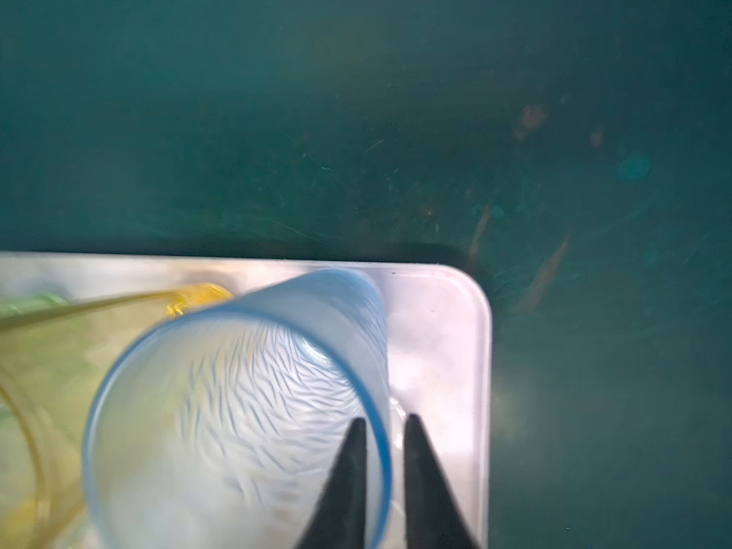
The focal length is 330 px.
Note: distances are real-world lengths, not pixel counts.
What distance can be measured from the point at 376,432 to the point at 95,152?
0.27 meters

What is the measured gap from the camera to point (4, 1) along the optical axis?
234mm

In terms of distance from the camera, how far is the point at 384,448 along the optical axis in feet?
0.32

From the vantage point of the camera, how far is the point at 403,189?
0.704ft

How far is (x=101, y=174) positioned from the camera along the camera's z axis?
9.46 inches

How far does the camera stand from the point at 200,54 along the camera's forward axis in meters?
0.22

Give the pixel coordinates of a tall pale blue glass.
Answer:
(239, 406)

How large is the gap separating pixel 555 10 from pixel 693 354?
0.718ft

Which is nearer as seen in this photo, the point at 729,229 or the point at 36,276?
the point at 729,229

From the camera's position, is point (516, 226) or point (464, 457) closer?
point (516, 226)

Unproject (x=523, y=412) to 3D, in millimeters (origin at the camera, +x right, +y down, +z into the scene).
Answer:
(106, 86, 223)

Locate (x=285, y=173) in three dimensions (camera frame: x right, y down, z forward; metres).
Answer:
(-0.055, -0.065, 0.223)

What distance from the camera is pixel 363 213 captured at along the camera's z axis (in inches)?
8.67

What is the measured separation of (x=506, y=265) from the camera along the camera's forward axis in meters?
0.21

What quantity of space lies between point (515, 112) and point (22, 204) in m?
0.36

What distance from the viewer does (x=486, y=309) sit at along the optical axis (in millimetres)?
209

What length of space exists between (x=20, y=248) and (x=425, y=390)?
315 millimetres

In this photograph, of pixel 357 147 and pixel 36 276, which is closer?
pixel 357 147
